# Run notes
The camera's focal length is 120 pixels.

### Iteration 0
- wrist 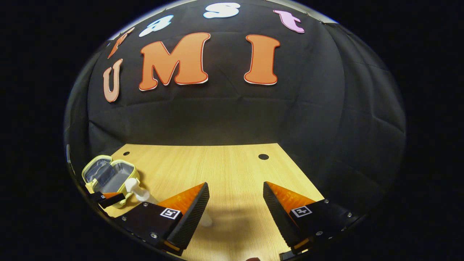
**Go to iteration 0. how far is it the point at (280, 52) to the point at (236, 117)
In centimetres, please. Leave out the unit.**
46.3


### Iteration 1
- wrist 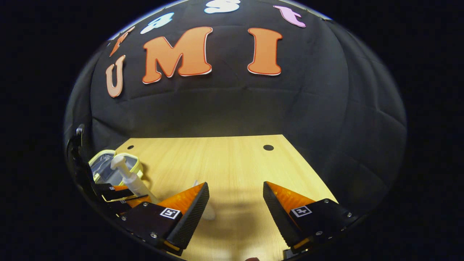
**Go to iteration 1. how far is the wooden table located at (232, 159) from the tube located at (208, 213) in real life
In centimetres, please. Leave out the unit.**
27.2


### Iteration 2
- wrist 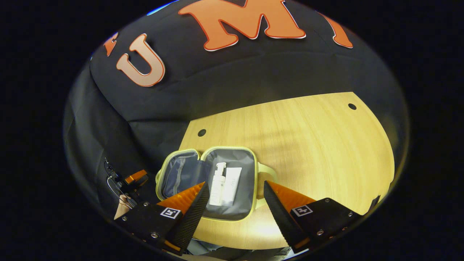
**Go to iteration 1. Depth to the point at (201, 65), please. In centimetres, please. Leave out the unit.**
41.9

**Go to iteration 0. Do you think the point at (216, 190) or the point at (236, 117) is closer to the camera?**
point at (216, 190)

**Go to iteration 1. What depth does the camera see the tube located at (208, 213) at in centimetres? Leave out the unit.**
23.7

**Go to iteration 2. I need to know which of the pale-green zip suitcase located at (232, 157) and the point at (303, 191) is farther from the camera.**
pale-green zip suitcase located at (232, 157)

